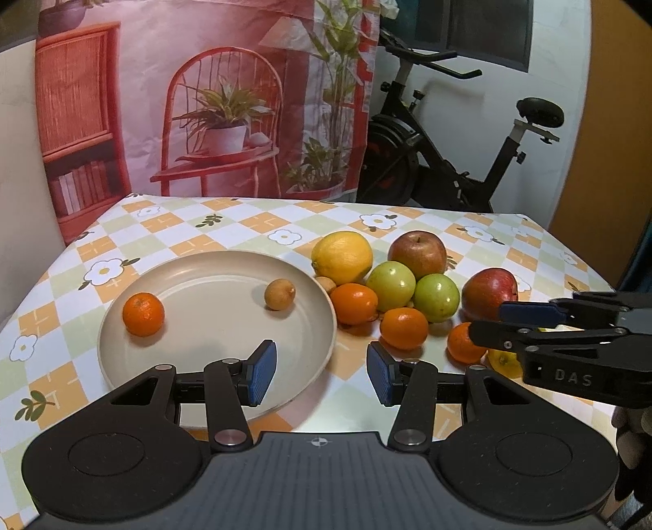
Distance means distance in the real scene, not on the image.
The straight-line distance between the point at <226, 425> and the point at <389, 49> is 131.9 cm.
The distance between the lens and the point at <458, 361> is 23.5 cm.
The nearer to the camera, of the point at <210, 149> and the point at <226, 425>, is the point at <226, 425>.
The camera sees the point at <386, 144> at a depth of 130.7 cm.
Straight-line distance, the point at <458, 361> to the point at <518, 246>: 32.9 cm.
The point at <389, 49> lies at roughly 94.6 cm from the camera.
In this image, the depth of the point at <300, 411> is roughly 19.5 cm.
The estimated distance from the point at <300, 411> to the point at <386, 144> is 135.3 cm.
